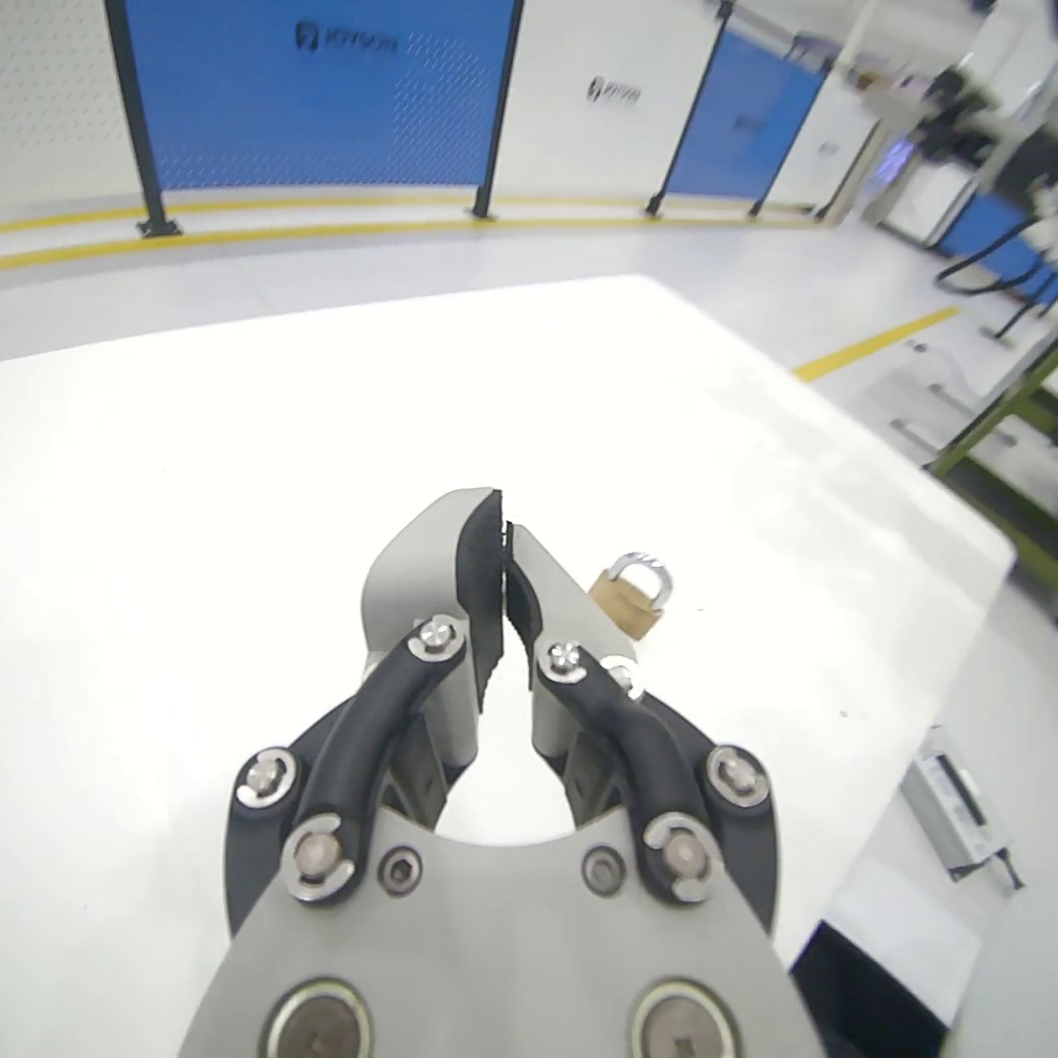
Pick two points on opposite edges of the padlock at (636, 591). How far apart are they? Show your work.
True size ≈ 4.4 cm
Endpoints: (610, 565), (662, 616)
Size in the image = √((662 - 610)² + (616 - 565)²) = 73 px
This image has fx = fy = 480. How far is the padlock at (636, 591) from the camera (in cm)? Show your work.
Distance = focal length × true size / size in the image = 480 × 4.4 / 73 = 28.9 cm
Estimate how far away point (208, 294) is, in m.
1.44
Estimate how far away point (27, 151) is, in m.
1.26
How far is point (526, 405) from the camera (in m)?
0.44
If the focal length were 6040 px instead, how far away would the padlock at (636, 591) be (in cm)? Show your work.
Distance = focal length × true size / size in the image = 6040 × 4.4 / 73 = 364.1 cm
